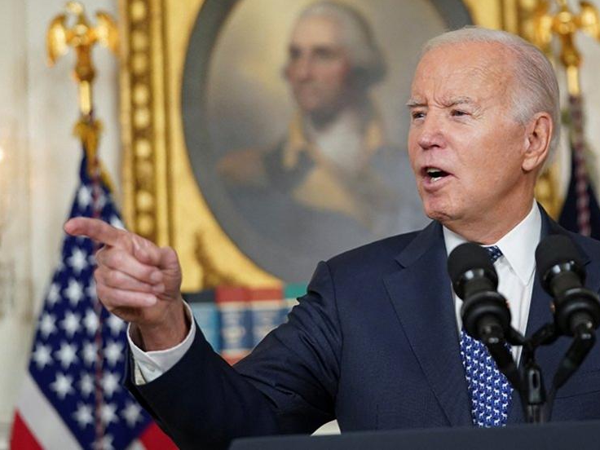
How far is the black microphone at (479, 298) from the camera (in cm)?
367.6
